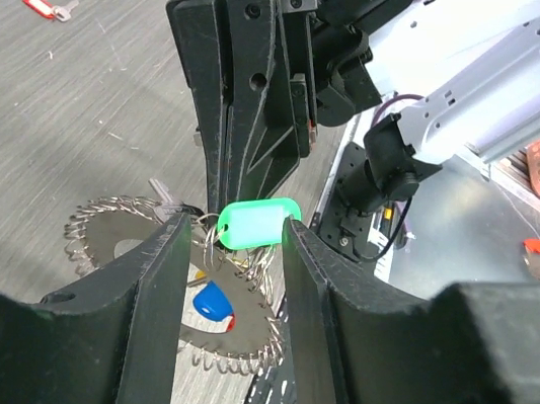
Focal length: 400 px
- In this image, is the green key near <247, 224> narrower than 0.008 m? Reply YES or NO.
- NO
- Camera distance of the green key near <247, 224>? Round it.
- 19 cm.
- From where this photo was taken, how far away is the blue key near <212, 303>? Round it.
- The depth is 22 cm.
